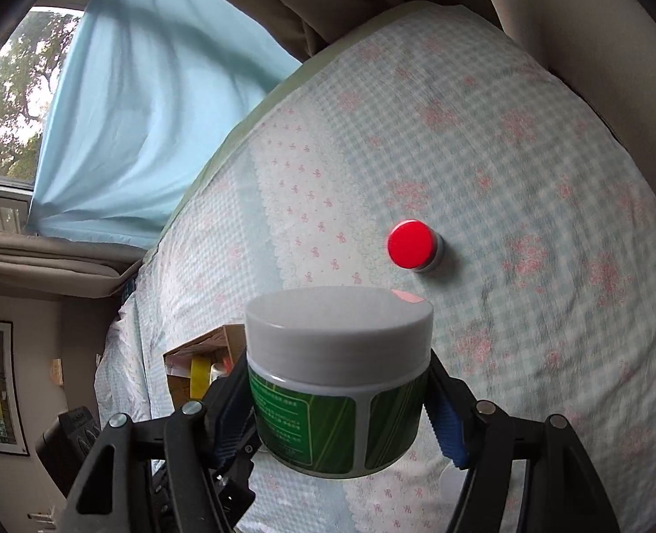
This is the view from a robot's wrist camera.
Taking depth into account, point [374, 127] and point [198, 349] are fifty-one centimetres apart.
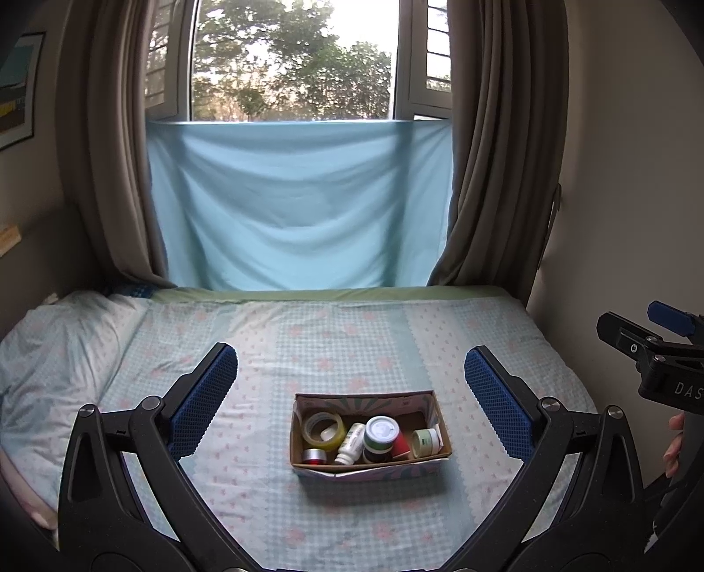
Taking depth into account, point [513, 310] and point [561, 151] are sixty-nine centimetres apart.
